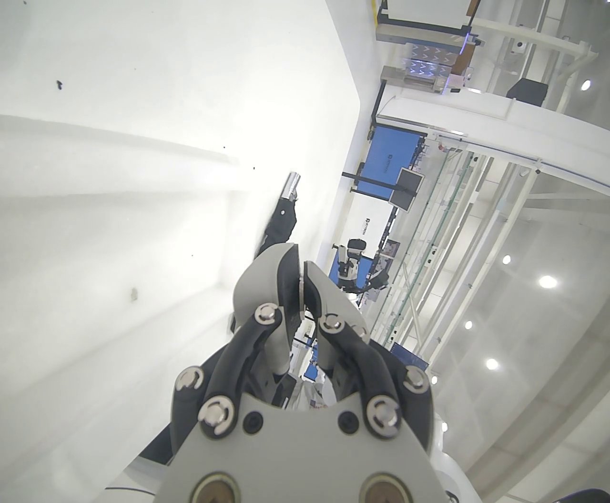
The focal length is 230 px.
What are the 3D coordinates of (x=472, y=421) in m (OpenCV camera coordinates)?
(3.291, 3.082, 4.114)

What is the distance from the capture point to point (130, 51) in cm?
12.2

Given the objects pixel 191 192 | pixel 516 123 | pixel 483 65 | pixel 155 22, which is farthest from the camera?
pixel 483 65

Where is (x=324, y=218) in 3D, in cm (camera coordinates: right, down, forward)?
(7.4, -13.9, 74.1)

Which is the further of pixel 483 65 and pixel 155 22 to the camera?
pixel 483 65

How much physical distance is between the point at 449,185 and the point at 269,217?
5.857 m

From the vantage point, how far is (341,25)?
177.9 centimetres

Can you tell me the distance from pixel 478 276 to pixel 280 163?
5.560 m

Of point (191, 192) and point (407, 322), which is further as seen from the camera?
point (407, 322)

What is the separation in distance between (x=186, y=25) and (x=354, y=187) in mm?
4551

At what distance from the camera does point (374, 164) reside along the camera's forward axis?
4198 millimetres

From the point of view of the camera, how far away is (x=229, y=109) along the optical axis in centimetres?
21.2

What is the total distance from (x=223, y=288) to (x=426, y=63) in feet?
14.256

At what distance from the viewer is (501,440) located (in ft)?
11.942

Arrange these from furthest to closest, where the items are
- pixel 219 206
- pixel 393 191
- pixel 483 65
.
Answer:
pixel 483 65 > pixel 393 191 > pixel 219 206

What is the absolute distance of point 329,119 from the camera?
0.464 meters

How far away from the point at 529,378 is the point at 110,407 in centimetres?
551.9

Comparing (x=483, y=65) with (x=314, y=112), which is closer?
(x=314, y=112)

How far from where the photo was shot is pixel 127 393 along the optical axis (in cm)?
20.2

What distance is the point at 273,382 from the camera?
0.100 metres

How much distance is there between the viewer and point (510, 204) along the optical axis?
13.660 feet

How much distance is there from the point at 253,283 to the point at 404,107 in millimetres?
4664

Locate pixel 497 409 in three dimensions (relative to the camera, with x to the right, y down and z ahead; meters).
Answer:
(3.531, 2.663, 3.797)
